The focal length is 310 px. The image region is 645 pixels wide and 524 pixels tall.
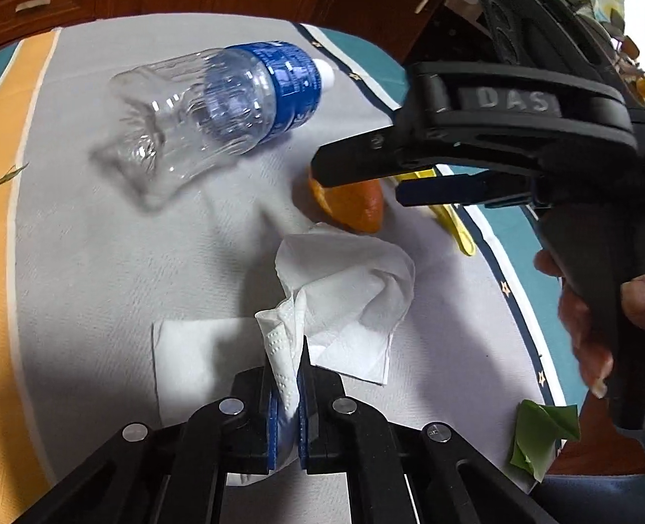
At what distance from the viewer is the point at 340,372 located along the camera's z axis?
0.14 metres

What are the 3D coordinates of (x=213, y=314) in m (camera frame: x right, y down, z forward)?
(-0.048, 0.023, 0.129)

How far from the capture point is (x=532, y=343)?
0.737 feet

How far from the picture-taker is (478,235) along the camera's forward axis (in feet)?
0.83

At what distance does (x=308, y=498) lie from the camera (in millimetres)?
106

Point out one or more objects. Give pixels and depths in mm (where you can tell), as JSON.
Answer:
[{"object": "white paper napkin", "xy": [343, 306], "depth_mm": 137}, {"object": "grey woven tablecloth", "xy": [93, 271], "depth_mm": 112}, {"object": "green scrap", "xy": [540, 438]}]

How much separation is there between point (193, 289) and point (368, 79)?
32.6 centimetres

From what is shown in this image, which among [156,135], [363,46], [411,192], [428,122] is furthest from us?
[363,46]

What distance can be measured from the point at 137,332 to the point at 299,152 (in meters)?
0.15

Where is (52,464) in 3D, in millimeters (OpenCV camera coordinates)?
(-105, 83, 65)

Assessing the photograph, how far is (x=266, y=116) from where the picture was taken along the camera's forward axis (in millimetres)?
148

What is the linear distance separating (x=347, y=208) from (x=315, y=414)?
0.402ft

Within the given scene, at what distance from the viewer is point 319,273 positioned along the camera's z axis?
0.448 feet

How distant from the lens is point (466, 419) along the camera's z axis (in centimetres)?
15.8

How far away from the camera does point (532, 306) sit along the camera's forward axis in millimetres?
250

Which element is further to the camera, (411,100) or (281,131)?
(281,131)

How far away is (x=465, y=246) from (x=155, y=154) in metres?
0.22

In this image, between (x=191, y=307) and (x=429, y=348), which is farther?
(x=429, y=348)
